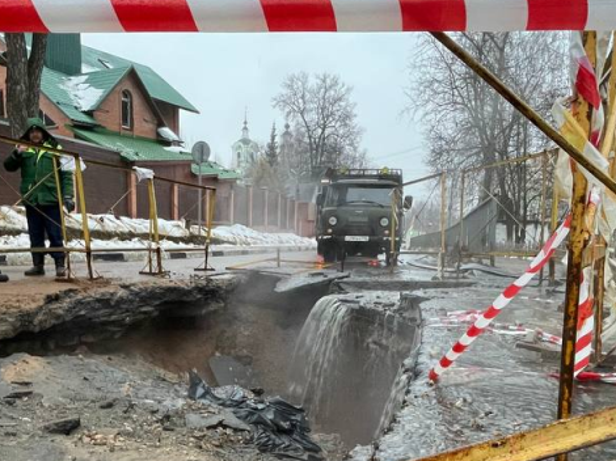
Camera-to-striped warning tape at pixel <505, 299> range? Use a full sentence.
From the look of it, the striped warning tape at pixel <505, 299> is 4.46 meters from the camera.
